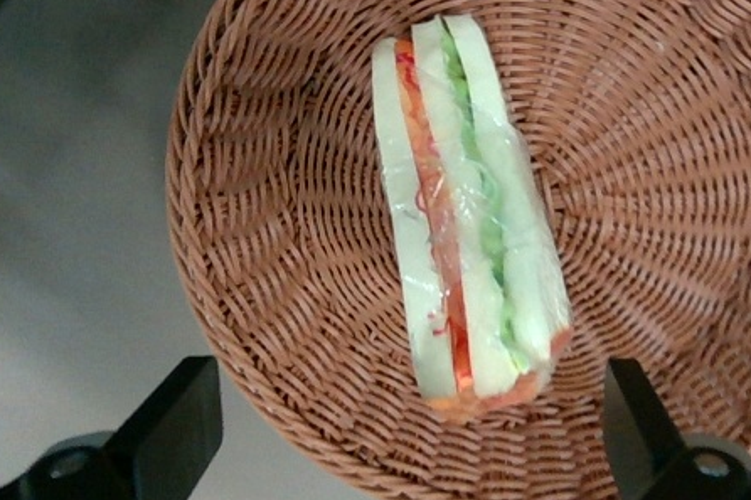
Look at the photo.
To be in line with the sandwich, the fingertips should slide 13 mm right.
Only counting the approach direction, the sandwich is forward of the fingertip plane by 60 mm.
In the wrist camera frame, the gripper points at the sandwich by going up.
